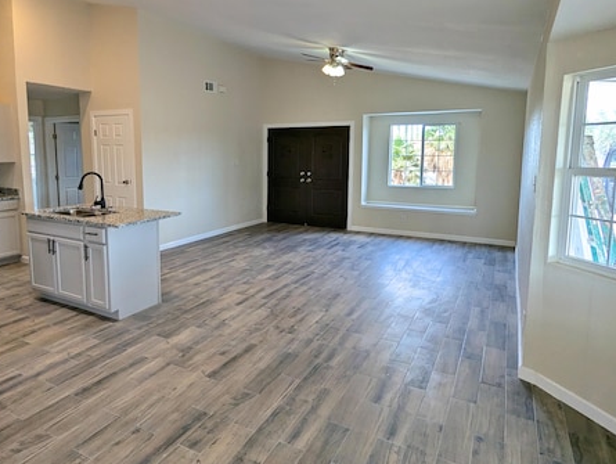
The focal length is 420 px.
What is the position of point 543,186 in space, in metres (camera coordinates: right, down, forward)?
(1.47, -0.30, 2.78)

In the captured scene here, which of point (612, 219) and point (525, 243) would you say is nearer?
point (612, 219)

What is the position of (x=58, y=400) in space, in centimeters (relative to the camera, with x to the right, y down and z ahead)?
(-149, 100, 242)

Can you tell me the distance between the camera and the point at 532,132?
393 cm

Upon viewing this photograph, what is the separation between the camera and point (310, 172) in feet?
26.7

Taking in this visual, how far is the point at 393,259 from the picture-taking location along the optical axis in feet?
19.5

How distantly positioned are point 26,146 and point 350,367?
4.84 m

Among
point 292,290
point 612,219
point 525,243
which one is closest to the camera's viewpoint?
point 612,219

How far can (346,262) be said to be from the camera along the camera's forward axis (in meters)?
5.72

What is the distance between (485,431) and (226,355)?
1685 mm

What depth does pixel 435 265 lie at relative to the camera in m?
5.71

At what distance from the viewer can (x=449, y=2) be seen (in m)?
2.76

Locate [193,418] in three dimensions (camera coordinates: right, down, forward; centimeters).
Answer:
(-65, 104, 236)

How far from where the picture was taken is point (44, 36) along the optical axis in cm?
486

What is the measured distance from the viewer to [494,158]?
6780mm

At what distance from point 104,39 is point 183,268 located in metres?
3.41

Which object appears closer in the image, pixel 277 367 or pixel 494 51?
pixel 277 367

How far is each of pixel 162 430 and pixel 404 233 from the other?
19.6 ft

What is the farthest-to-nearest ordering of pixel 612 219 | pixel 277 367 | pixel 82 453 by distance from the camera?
pixel 277 367 → pixel 612 219 → pixel 82 453

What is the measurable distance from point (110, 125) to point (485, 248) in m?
5.93

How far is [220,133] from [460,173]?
416cm

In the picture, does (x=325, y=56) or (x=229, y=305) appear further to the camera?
(x=325, y=56)

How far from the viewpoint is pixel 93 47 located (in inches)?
216
